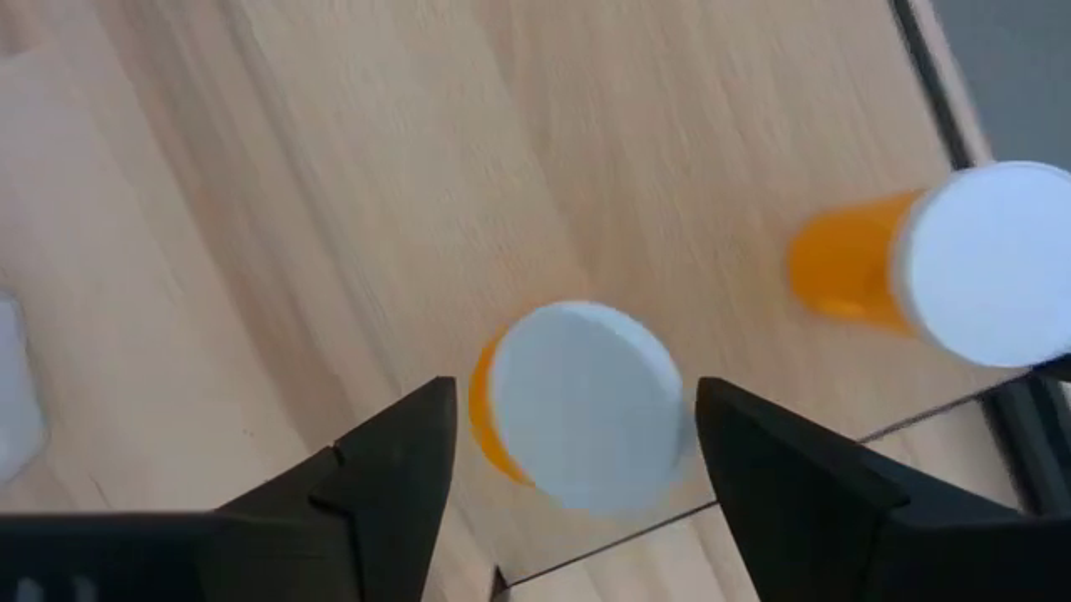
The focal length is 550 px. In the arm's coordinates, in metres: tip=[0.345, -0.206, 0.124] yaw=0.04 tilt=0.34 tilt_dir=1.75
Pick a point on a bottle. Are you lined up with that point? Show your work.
Bottle: pixel (573, 410)
Going straight down, the gripper lands at: (582, 396)
Error right in the image ≈ -0.003 m
Error up in the image ≈ 0.002 m
Image right, in the arm's axes = (cos(yaw), sin(yaw)) = (cos(0.04), sin(0.04)) = (0.999, 0.040)
Image up, in the arm's axes = (-sin(yaw), cos(yaw)) = (-0.040, 0.999)
Move = error right * image right + error up * image up = -0.003 * (0.999, 0.040) + 0.002 * (-0.040, 0.999) = (-0.003, 0.002) m
Target = tip + move = (0.345, -0.206) + (-0.003, 0.002) = (0.342, -0.204) m
Length of the move = sqrt((-0.003)^2 + 0.002^2) = 0.004 m
Lined up (within 0.02 m)? 0.004 < 0.02, so yes
